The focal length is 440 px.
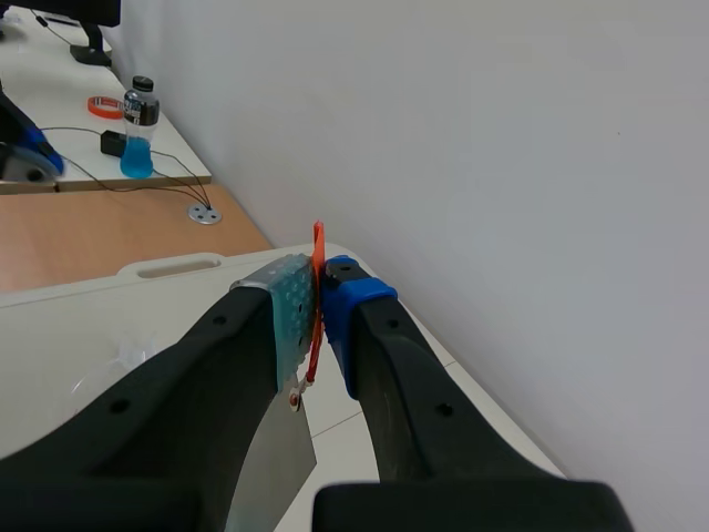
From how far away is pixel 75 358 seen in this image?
41.0 cm

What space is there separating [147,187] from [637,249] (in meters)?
0.976

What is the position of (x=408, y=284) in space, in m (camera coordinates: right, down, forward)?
(0.082, 0.036, 0.744)

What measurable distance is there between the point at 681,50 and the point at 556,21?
0.450ft

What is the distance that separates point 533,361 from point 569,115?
1.076 feet

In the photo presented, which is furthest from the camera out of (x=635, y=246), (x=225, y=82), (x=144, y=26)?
(x=144, y=26)

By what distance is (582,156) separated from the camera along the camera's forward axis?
51.1 cm

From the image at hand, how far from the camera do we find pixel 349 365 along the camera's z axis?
0.107 metres

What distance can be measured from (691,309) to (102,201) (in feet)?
3.382

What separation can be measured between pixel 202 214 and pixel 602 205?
2.702ft

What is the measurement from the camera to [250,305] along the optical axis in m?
0.094

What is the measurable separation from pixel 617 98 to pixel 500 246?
8.95 inches

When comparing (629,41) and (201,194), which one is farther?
(201,194)

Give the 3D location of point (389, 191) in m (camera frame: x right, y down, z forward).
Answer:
(0.049, -0.121, 0.732)

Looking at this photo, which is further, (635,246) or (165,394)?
(635,246)

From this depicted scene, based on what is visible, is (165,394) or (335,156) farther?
(335,156)

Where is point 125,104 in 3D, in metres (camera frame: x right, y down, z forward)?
(-0.498, -0.336, 0.910)

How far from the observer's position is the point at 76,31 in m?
1.496

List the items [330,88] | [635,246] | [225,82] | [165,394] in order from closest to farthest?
[165,394] → [635,246] → [330,88] → [225,82]

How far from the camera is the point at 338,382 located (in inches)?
19.80

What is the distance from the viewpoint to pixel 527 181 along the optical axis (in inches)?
22.15

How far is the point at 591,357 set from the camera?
0.548m

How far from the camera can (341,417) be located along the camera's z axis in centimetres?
47.0
